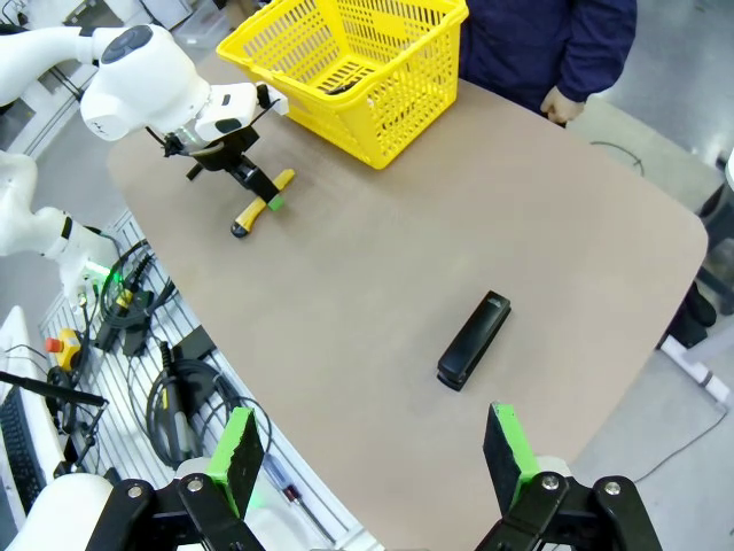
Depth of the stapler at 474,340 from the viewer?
17 in
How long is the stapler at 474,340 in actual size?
5 in
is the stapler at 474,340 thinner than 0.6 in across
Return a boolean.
False
